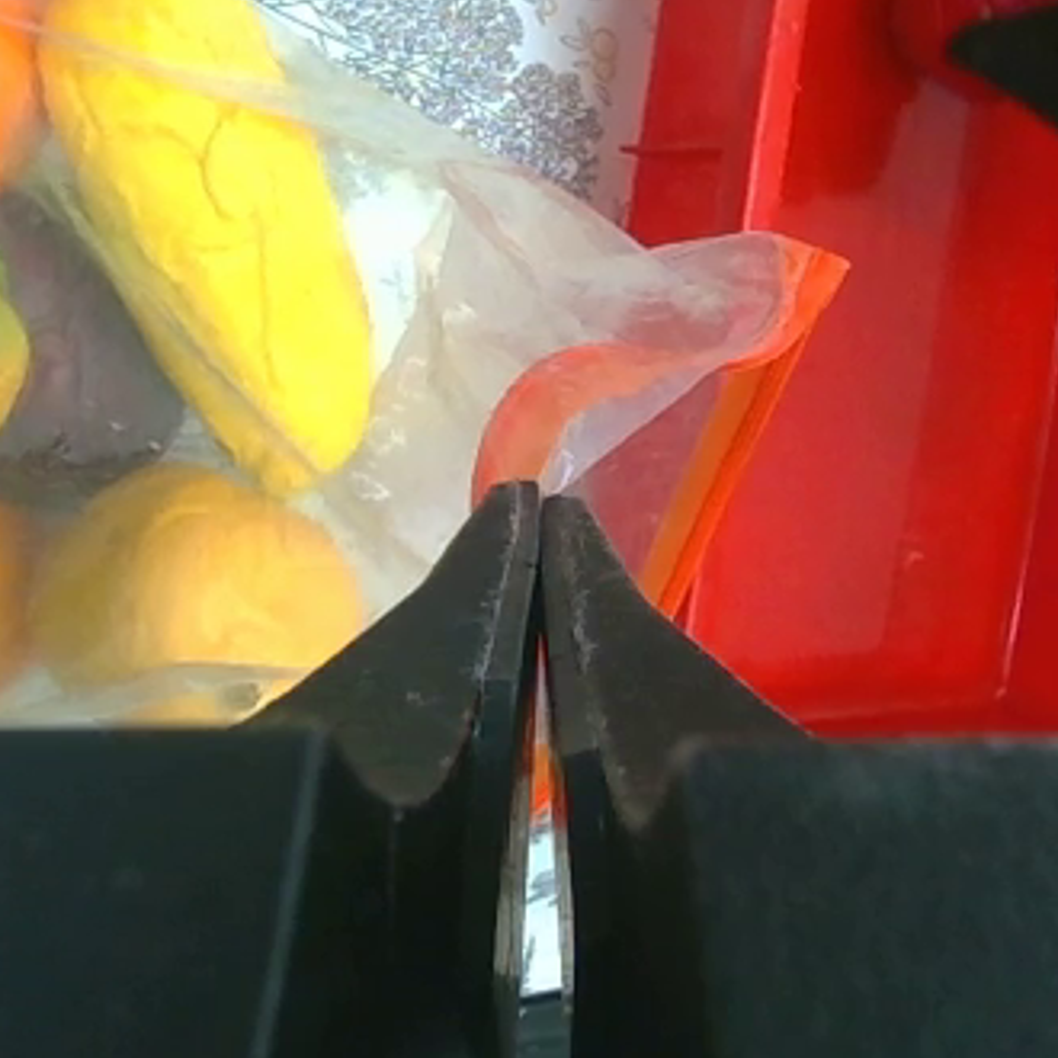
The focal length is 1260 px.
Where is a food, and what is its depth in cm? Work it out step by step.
Location: (206, 190)
Edges: (108, 260), (325, 165)
Size in the image = √((325 − 108)² + (260 − 165)²) = 237 px
Actual size ≈ 4.9 cm
Distance from the camera = focal length × actual size ÷ size in the image = 1260 × 4.9 ÷ 237 = 26.1 cm
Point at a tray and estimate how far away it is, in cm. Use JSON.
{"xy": [963, 543], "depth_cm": 54.5}
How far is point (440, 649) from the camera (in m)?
0.093
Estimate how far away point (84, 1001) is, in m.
0.029
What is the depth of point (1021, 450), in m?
0.560
